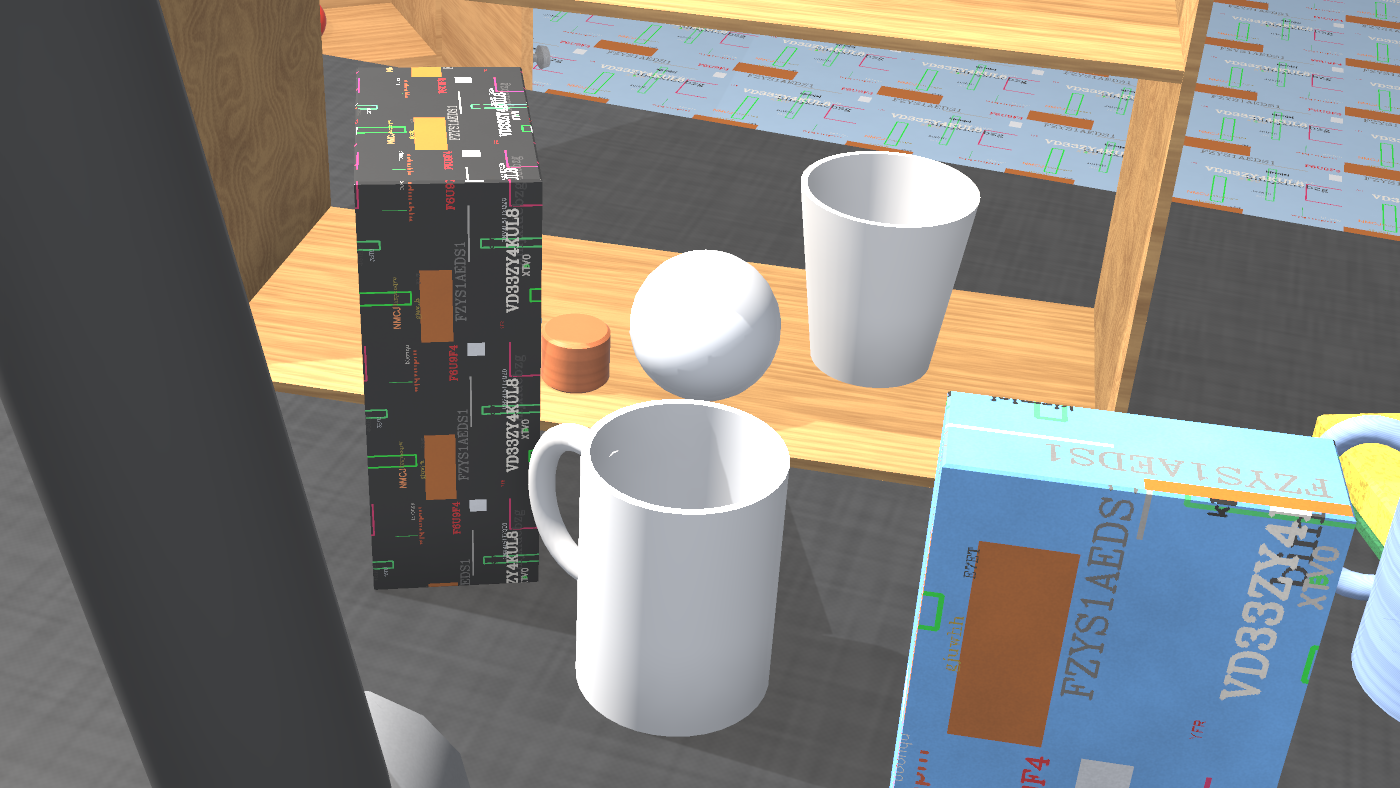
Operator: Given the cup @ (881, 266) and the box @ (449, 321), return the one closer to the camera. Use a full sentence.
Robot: Between the cup @ (881, 266) and the box @ (449, 321), the lens is nearest to the box.
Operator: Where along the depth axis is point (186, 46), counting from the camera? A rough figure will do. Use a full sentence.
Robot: Measured from the camera, point (186, 46) is 30 inches away.
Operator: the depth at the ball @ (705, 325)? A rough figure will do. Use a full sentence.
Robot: Seen from the camera, the ball @ (705, 325) lies at a depth of 30 inches.
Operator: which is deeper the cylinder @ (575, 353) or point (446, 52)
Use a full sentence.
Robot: Depth comparison of the cylinder @ (575, 353) and point (446, 52): the farther is point (446, 52).
